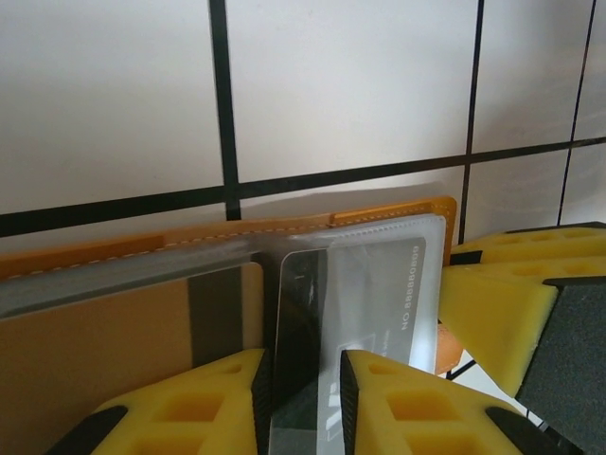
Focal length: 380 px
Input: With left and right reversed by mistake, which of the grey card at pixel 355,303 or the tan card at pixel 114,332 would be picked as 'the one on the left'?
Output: The grey card
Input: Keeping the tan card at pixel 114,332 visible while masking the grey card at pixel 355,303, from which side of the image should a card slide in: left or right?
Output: Right
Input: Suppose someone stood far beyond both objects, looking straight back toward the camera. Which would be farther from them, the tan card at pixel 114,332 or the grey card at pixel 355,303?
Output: The tan card
